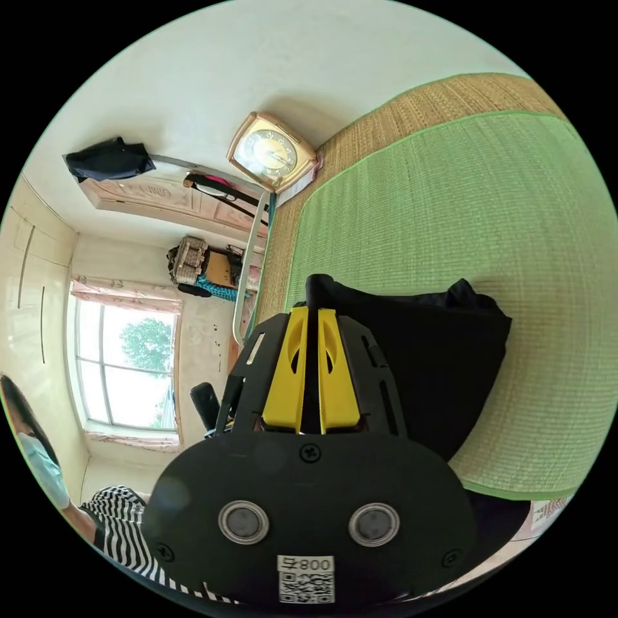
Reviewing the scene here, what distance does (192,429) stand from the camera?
222.0cm

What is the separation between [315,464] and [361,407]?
2.9cm

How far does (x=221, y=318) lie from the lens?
95.71 inches

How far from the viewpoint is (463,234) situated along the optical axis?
20.0 centimetres

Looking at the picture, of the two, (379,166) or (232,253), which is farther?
(232,253)

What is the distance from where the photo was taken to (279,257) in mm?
676

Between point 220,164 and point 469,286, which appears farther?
point 220,164

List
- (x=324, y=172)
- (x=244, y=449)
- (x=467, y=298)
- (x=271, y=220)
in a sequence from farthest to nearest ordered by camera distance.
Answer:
(x=271, y=220) → (x=324, y=172) → (x=467, y=298) → (x=244, y=449)

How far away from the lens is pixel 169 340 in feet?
6.907

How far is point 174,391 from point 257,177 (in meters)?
2.896

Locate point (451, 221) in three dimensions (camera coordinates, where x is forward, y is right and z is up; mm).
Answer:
(215, 226, 147)

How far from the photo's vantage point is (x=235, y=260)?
73.58 inches

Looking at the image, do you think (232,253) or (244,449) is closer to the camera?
(244,449)

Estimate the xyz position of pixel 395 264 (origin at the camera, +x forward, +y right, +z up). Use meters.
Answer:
(0.299, 0.153, 0.089)

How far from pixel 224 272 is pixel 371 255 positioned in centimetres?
194.7

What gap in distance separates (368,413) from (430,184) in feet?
1.264

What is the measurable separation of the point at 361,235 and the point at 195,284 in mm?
2051

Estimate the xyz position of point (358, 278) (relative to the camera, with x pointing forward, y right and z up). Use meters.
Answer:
(0.362, 0.099, 0.072)

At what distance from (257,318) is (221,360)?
2.200 m

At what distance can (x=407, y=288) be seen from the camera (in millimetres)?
276

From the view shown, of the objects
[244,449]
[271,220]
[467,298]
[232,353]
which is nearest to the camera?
[244,449]

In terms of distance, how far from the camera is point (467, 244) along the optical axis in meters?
0.197

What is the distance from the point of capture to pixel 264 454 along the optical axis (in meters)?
0.043
